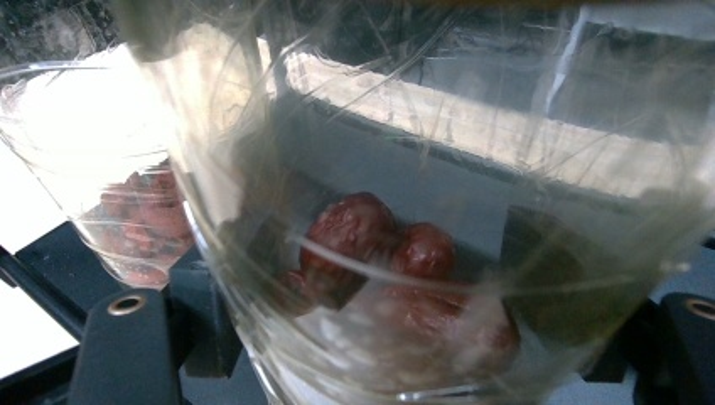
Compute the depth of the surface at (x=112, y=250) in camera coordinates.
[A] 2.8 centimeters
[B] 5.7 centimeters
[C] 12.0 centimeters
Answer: C
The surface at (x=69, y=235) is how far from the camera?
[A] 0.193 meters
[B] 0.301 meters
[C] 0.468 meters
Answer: A
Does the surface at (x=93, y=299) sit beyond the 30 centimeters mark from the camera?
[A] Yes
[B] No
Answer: B
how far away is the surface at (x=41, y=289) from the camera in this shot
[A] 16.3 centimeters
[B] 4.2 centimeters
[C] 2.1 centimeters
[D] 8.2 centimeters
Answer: A
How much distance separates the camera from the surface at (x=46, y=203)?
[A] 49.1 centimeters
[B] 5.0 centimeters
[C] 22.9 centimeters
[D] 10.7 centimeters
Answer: C
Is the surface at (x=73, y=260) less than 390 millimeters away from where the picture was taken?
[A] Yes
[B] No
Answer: A
